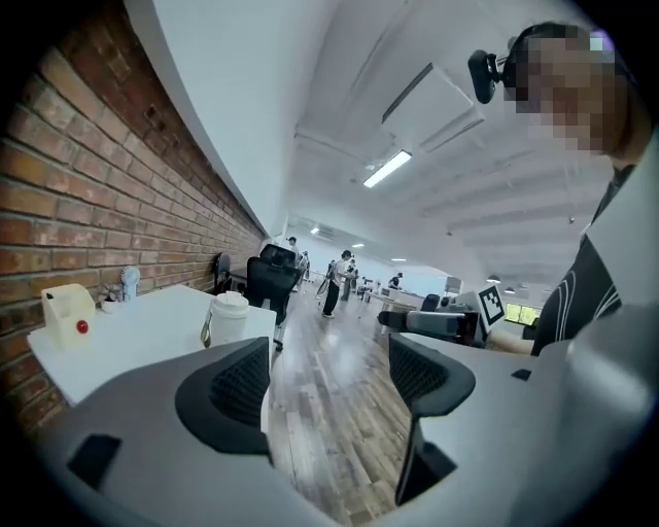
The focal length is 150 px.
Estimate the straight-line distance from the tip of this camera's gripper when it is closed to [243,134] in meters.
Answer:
1.01

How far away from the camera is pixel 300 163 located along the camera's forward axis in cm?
293.2

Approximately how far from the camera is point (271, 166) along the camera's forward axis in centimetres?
139.2

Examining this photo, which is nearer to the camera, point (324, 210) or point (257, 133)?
point (257, 133)

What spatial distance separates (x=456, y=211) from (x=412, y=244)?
1.44m

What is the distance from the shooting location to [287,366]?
53.20 inches

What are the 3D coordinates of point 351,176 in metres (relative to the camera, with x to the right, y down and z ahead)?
(0.444, -1.849, 3.050)

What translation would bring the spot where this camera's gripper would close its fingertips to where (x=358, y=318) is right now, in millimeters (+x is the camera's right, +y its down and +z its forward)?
(731, 1414, 3819)

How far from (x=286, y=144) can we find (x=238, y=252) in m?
1.46

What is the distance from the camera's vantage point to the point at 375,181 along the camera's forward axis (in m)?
2.61

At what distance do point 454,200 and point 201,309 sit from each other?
432.9 centimetres

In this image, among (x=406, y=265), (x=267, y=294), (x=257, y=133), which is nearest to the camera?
(x=257, y=133)

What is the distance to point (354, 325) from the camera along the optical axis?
326.1 centimetres

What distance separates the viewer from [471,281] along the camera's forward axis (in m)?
4.19

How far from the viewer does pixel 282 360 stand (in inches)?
56.06

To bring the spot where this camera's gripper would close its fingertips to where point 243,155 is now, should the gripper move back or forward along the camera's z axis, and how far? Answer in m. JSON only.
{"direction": "forward", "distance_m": 0.630}

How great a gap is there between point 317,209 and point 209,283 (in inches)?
114.88

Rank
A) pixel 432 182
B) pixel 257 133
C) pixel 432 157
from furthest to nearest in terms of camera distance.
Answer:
pixel 432 182 → pixel 432 157 → pixel 257 133

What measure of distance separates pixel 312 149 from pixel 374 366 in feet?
11.79

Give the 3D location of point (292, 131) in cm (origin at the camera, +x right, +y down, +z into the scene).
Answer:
(-47.9, -167.3, 159.2)

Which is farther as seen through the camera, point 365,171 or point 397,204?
point 397,204

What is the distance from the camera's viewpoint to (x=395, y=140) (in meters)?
1.53

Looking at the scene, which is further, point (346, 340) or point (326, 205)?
point (326, 205)

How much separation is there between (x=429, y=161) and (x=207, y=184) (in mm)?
3105

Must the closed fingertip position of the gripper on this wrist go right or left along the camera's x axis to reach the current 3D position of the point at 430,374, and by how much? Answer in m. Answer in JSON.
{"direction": "right", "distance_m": 0.033}

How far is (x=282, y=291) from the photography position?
1456 mm

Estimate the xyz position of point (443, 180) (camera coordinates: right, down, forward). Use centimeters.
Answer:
(218.8, -160.9, 243.0)
